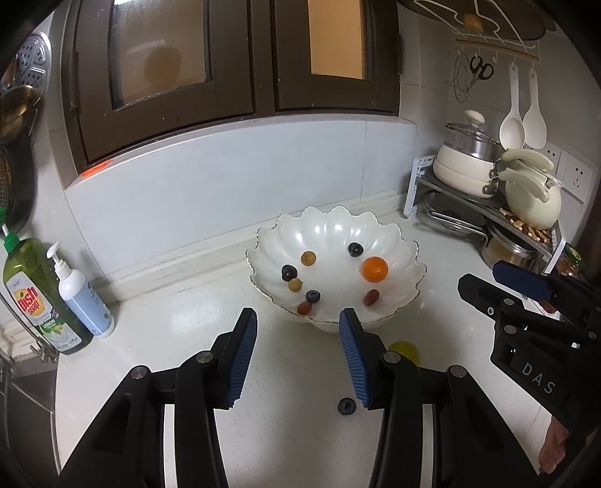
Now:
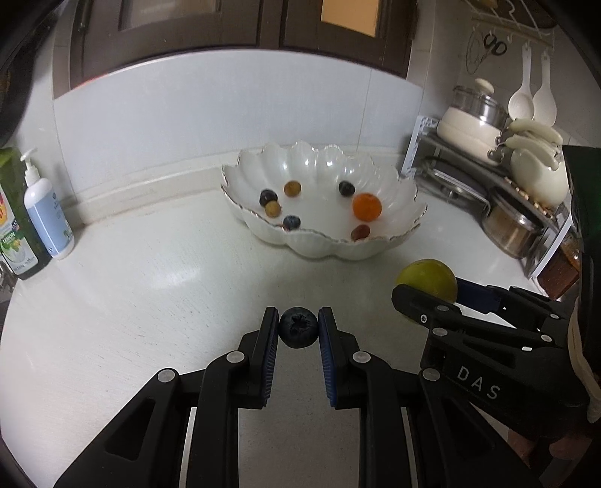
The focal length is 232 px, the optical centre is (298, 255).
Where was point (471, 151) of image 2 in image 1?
[466, 189]
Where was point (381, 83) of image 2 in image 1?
[377, 133]
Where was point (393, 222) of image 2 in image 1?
[398, 281]
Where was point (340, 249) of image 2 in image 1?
hidden
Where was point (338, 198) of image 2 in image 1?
[349, 259]
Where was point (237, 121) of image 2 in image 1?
[249, 198]
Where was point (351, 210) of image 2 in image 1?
[361, 274]
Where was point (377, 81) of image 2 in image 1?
[372, 132]
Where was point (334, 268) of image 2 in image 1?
hidden
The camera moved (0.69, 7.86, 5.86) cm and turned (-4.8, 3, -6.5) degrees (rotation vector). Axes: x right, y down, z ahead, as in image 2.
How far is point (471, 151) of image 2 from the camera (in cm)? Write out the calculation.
Match in image 1: (466, 189)
Lens distortion: too large to triangulate
Depth by eye ≈ 33.7 cm
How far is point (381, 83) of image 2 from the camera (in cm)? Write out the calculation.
Match in image 1: (377, 133)
Lens distortion: too large to triangulate
Depth by eye ≈ 37.3 cm
